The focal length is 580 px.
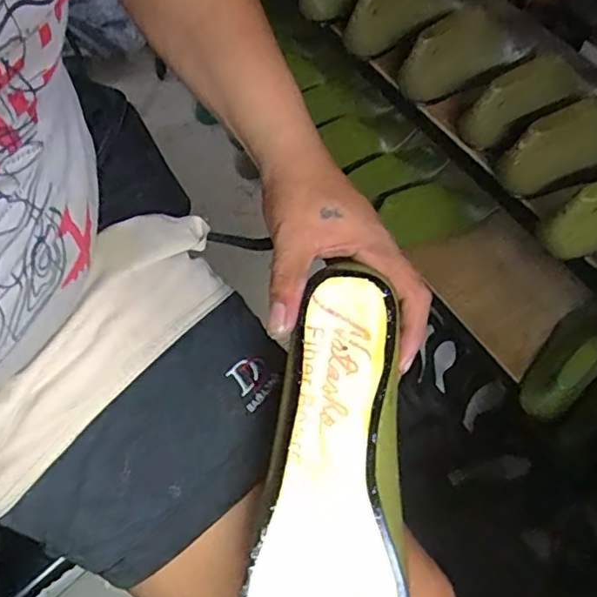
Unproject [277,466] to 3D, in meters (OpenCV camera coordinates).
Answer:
(-0.011, 0.089, 0.307)

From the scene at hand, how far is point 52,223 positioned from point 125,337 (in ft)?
0.28

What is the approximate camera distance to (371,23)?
2.306 ft

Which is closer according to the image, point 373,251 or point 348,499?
point 348,499

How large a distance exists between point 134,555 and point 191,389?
0.11 m

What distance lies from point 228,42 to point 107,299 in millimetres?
190

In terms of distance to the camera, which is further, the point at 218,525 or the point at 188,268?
the point at 188,268

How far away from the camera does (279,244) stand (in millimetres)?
342

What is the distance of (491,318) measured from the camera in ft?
2.71

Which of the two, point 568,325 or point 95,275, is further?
point 568,325

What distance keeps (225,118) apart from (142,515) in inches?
10.30

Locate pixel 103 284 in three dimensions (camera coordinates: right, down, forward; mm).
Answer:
(-124, -9, 373)

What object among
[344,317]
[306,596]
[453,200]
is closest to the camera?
[306,596]

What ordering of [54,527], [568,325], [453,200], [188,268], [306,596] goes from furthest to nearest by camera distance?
[453,200] → [568,325] → [188,268] → [54,527] → [306,596]

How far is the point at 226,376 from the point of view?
1.222 ft

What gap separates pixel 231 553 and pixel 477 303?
0.60 meters

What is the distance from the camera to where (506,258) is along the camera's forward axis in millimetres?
896

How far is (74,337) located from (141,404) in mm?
60

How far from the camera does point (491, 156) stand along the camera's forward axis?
65.1cm

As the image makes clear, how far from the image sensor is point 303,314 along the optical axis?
32.4 cm

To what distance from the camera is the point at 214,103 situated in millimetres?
402

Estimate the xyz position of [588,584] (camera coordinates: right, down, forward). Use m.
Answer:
(0.412, 0.406, 0.823)

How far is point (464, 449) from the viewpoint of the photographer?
86.0 cm
